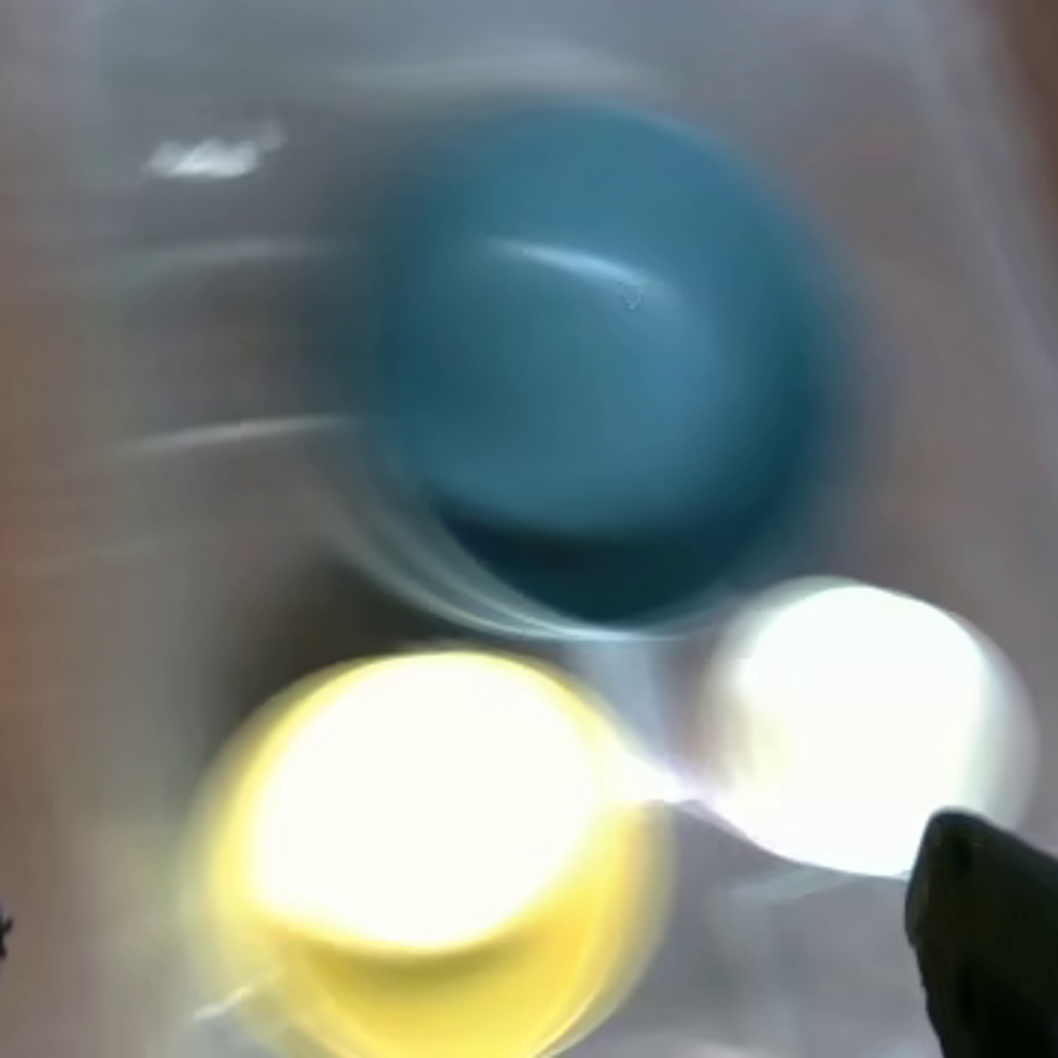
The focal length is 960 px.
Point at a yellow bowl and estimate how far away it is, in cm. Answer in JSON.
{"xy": [504, 997], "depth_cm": 29.1}
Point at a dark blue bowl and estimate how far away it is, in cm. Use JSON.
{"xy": [601, 357], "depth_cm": 35.5}
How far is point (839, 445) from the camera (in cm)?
29.2
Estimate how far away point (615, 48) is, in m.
0.424
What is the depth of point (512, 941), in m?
0.308
